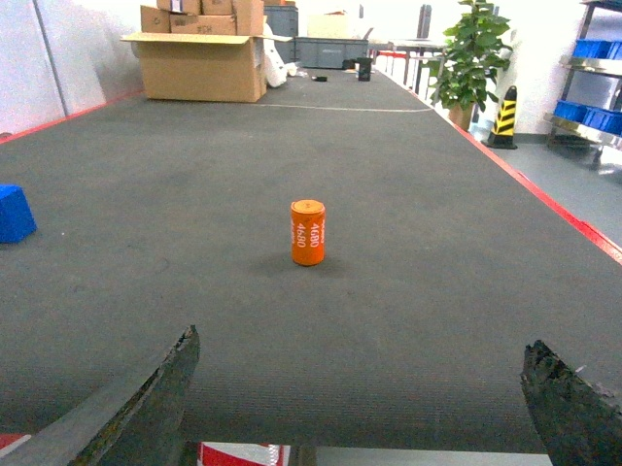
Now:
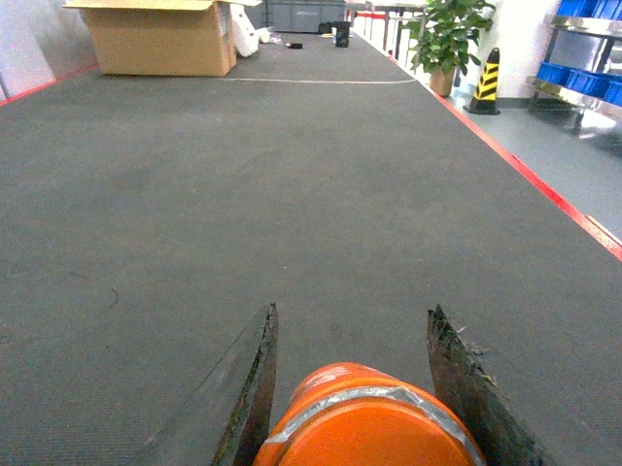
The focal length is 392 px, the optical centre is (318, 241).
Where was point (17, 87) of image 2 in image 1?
[75, 108]
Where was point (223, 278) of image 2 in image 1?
[256, 254]
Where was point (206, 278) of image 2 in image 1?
[242, 253]
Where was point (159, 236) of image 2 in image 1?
[202, 222]
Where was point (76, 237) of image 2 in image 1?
[131, 220]
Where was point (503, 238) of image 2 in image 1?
[504, 235]
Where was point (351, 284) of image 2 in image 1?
[366, 263]
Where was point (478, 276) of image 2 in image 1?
[478, 262]
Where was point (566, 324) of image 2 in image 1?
[553, 300]
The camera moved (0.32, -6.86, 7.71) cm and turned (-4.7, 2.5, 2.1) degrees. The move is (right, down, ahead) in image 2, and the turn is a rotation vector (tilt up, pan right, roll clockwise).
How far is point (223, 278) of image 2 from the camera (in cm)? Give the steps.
Match in image 1: (256, 254)
Lens distortion: small
Corrected for the turn = (256, 254) rotated by (4.7, -2.5, -2.1) degrees = (238, 224)
Shift in y = 224 - 278 = -54 px
Pixels from centre = 224 - 241 = -17 px
Depth = (focal length * move down - pixels from centre * move ahead) / shift = (392 * (-6.86) - (-17) * 7.71) / (-54) = (-2689.12 - (-131.07)) / (-54) = -2558.05 / (-54) = 47.4 cm
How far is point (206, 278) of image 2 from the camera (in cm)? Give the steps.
Match in image 1: (242, 253)
Lens distortion: small
Corrected for the turn = (242, 253) rotated by (4.7, -2.5, -2.1) degrees = (224, 224)
Shift in y = 224 - 278 = -54 px
Pixels from centre = 224 - 241 = -17 px
Depth = (focal length * move down - pixels from centre * move ahead) / shift = (392 * (-6.86) - (-17) * 7.71) / (-54) = (-2689.12 - (-131.07)) / (-54) = -2558.05 / (-54) = 47.4 cm
